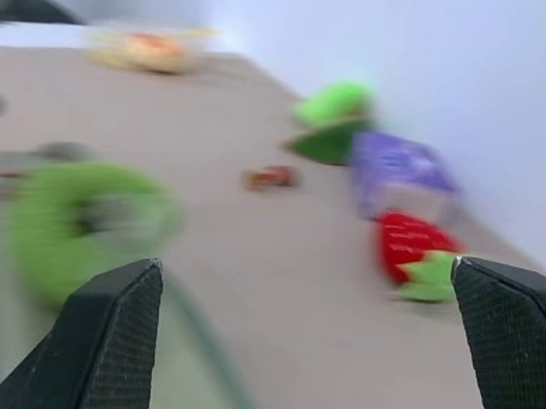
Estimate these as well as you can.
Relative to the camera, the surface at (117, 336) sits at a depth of 2.9in.
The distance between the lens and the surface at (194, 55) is 35.8in.
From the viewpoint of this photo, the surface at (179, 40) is 35.1in away.
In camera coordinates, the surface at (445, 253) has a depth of 20.6in.
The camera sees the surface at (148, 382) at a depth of 3.5in.
